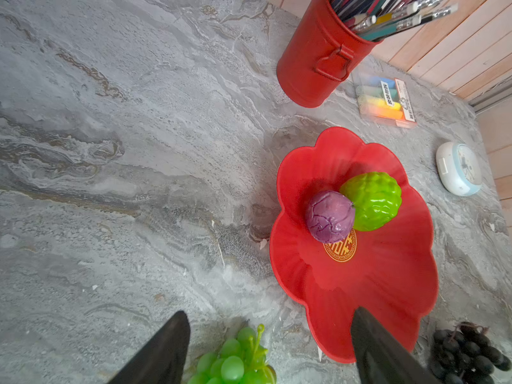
Q1. Which object has the larger distance to the gripper's fingertips, the bumpy lime-green plastic ball at (373, 199) or the small wrinkly purple ball at (330, 216)?
A1. the bumpy lime-green plastic ball

Q2. Determine whether the gold emblem at (342, 250) must be displaced right or left in the image frame to align with the gripper.
A2. left

